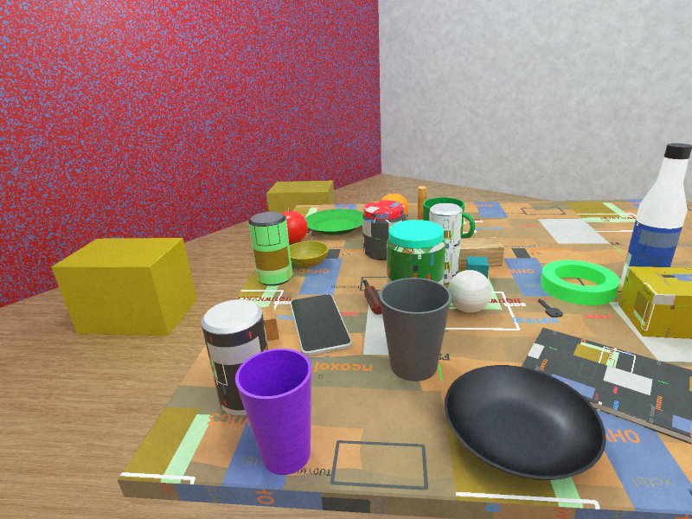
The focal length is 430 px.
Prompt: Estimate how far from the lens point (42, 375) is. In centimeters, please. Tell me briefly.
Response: About 204 cm from the camera.

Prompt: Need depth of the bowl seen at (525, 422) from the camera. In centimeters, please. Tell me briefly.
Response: It's roughly 47 cm from the lens.

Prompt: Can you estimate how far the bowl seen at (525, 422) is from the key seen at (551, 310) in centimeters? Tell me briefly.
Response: It comes to 25 cm.

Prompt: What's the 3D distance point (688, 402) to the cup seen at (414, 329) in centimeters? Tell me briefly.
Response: My estimate is 31 cm.

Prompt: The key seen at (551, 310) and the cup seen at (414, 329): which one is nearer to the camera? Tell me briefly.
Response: The cup, I think.

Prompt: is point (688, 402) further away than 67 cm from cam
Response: No.

